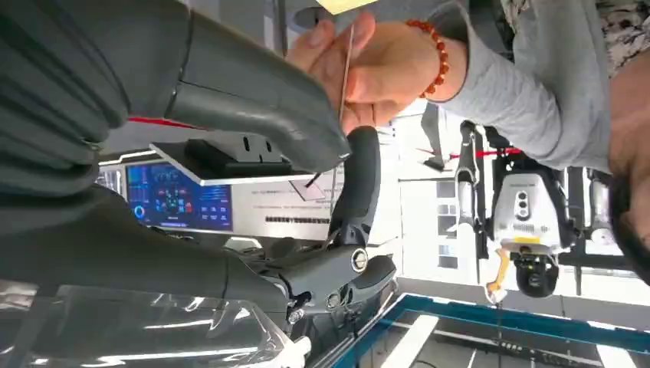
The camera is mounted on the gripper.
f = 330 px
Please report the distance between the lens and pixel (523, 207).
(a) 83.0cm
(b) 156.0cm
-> b
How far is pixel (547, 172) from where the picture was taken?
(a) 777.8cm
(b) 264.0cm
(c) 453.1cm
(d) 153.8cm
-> d
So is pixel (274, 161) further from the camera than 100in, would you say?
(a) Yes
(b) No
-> b
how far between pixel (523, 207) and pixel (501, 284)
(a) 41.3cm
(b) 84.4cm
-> a
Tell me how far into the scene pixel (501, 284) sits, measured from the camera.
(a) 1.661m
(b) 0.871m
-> a
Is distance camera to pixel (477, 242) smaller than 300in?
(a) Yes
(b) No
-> a
